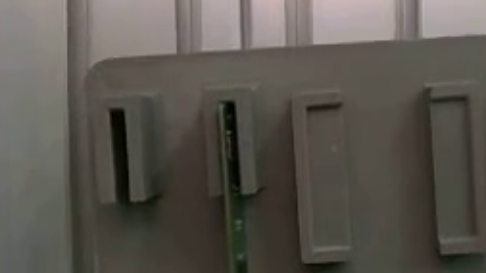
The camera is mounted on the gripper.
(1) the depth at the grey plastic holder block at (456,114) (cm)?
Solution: approx. 26.1 centimeters
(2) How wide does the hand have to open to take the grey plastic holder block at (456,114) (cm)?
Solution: approx. 1.8 centimeters
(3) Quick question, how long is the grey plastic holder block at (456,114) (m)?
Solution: approx. 0.057 meters
